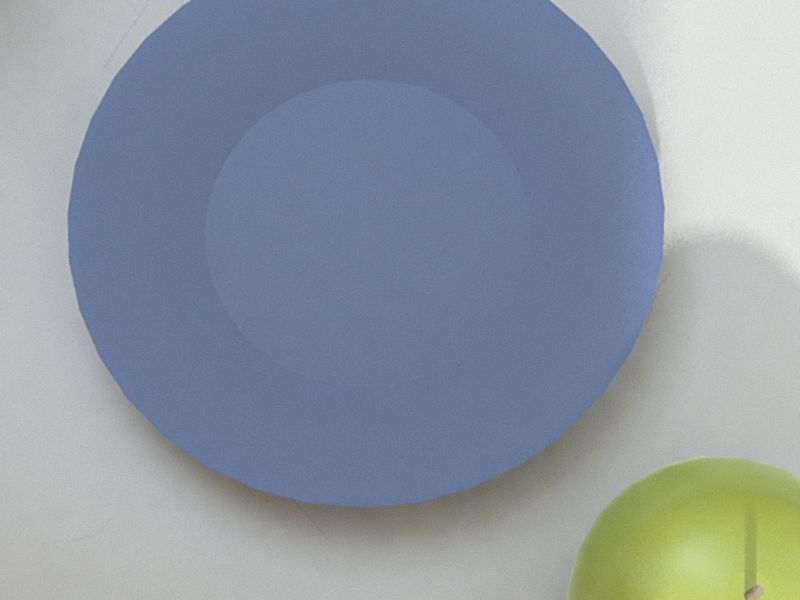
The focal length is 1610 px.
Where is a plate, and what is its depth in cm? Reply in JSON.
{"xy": [365, 238], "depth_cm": 45.0}
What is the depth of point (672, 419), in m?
0.437
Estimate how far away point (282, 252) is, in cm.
44.9
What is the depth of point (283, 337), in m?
0.442
